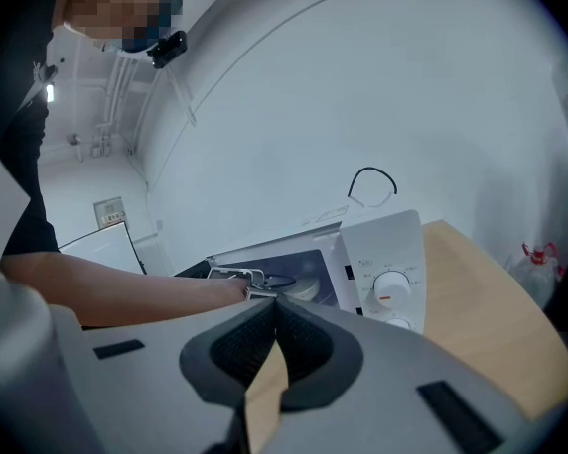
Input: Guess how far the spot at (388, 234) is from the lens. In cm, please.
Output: 12.6 cm
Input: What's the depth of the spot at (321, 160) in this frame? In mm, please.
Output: 645 mm
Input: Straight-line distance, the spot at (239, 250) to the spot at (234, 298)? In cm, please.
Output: 10.1 cm
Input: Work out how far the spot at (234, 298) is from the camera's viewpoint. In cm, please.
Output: 20.9 cm
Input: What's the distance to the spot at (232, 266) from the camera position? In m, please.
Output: 0.331 m
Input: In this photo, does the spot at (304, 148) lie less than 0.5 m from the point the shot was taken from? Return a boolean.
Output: False
